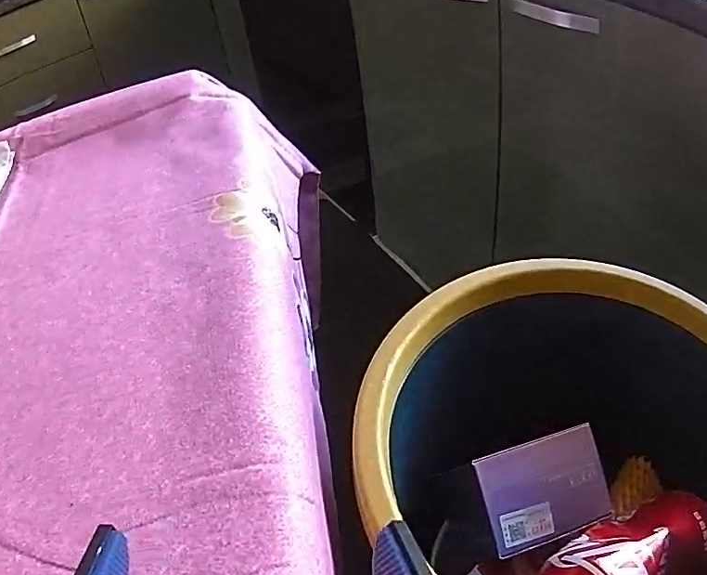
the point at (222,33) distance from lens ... 1687 mm.
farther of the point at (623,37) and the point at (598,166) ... The point at (598,166).
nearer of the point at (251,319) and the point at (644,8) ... The point at (251,319).
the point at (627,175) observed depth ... 599 mm.
